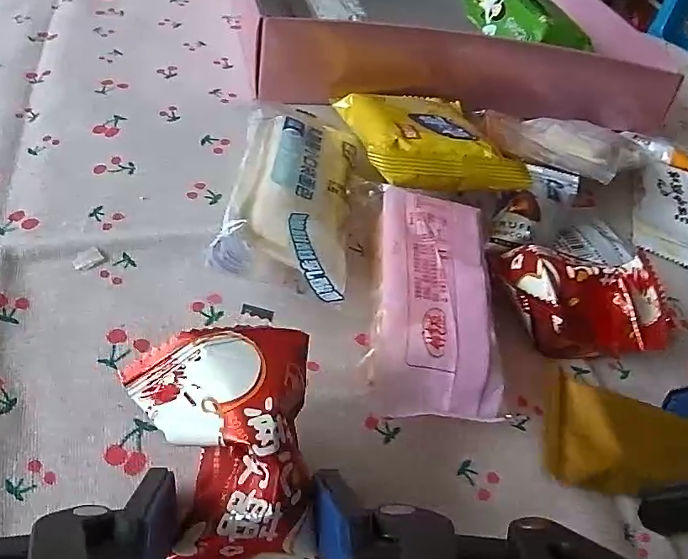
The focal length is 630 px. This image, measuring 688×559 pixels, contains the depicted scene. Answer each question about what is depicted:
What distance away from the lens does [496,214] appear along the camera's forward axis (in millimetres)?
242

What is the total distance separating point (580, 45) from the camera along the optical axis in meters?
0.331

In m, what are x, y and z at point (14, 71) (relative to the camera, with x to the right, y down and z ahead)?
(-0.167, -0.113, 0.283)

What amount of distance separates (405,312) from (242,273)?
60 mm

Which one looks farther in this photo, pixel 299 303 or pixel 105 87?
pixel 105 87

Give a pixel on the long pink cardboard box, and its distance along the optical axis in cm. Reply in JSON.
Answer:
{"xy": [458, 70], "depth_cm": 29.7}

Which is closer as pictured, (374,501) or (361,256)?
(374,501)

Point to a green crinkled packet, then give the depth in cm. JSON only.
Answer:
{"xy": [520, 11], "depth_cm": 33.9}

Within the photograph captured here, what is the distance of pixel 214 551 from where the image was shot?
0.418 feet

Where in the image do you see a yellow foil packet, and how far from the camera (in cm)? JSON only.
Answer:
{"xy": [429, 141], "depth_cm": 23.0}

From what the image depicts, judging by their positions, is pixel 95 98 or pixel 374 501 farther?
pixel 95 98

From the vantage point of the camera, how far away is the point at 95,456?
160 millimetres

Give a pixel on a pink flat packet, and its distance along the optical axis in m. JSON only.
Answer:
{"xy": [431, 305], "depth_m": 0.189}

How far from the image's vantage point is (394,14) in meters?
0.397

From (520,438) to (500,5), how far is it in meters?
0.274

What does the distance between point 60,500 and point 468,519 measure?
11.5cm

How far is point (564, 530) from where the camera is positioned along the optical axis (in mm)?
96

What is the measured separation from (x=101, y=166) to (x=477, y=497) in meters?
0.190

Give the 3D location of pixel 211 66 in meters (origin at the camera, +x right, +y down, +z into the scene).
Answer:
(-0.066, -0.112, 0.309)

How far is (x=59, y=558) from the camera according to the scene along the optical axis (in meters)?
0.077

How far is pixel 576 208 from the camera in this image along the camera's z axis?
0.286 metres
